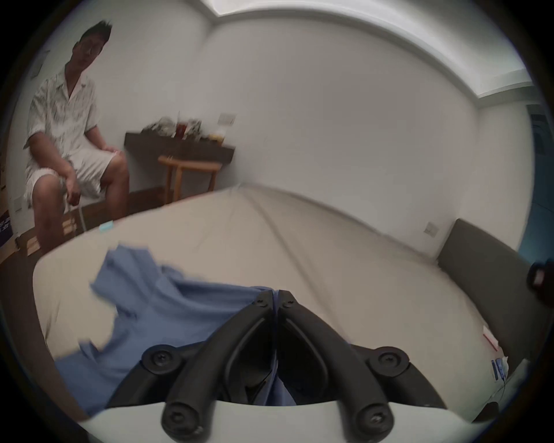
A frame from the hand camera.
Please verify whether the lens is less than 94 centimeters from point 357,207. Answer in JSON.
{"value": false}
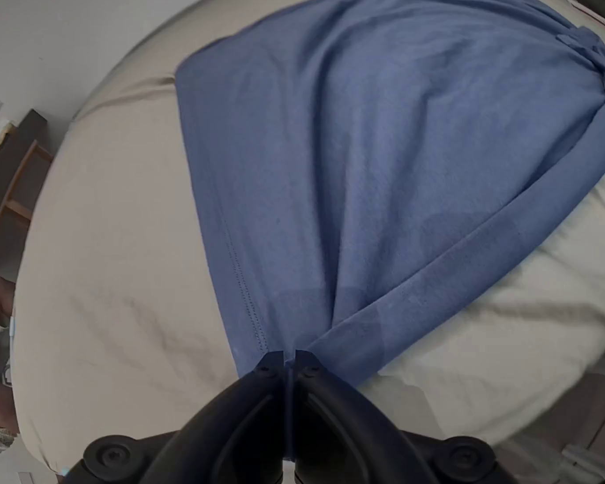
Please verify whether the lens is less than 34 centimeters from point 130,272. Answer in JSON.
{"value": true}
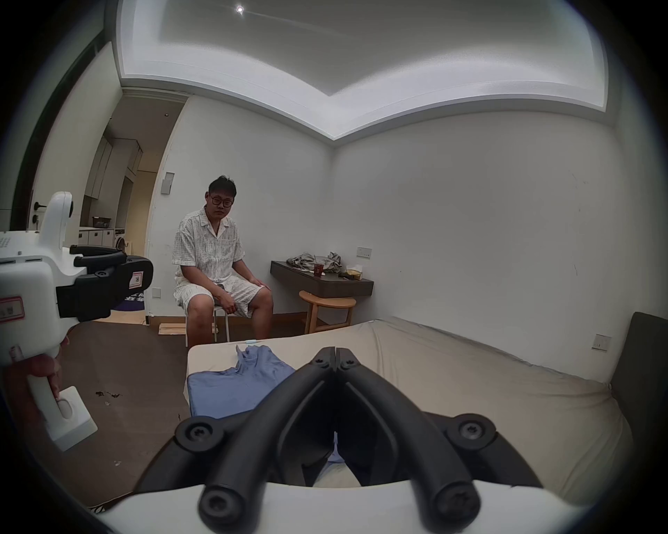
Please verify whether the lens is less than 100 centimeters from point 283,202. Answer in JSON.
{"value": false}
